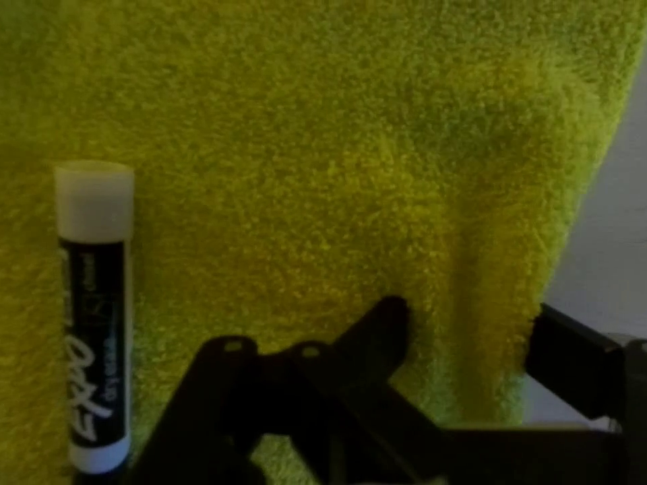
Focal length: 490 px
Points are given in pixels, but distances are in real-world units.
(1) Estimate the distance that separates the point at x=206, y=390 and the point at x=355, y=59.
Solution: Somewhere around 92 mm.
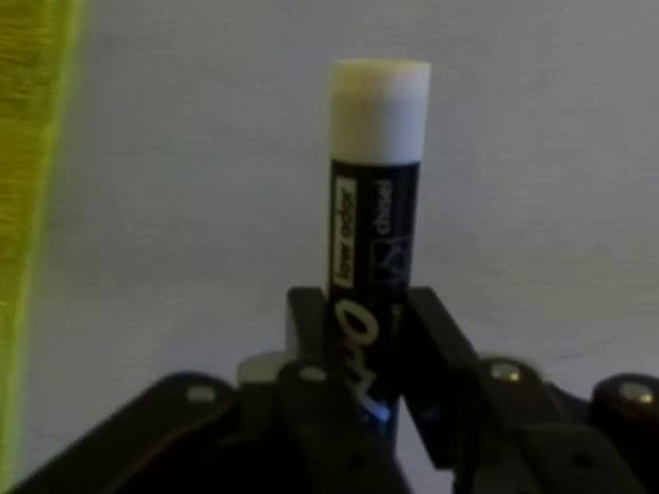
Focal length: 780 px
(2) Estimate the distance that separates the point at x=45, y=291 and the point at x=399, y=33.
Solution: Somewhere around 122 mm.
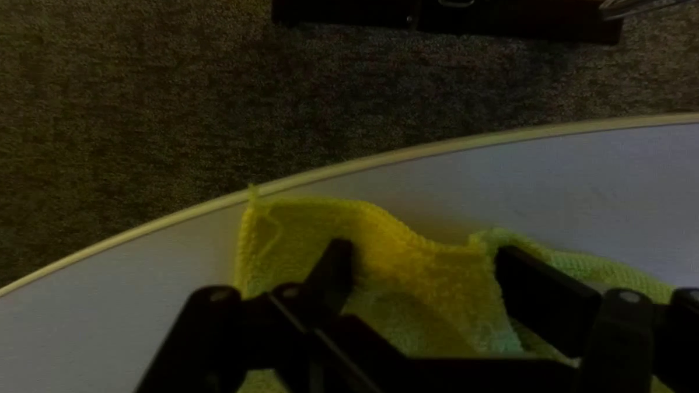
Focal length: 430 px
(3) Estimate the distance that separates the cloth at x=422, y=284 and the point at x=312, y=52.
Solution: Somewhere around 843 mm.
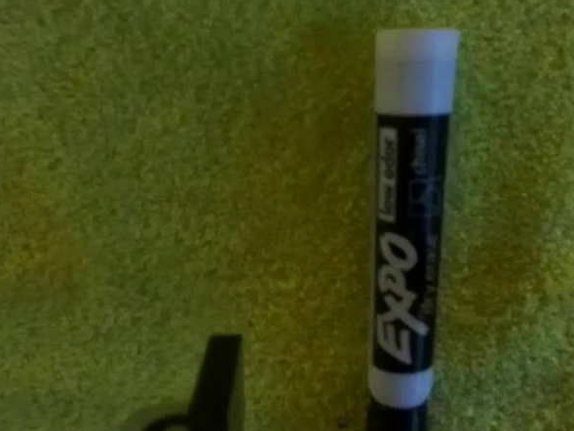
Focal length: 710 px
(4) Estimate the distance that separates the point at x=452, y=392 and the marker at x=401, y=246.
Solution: Somewhere around 55 mm.
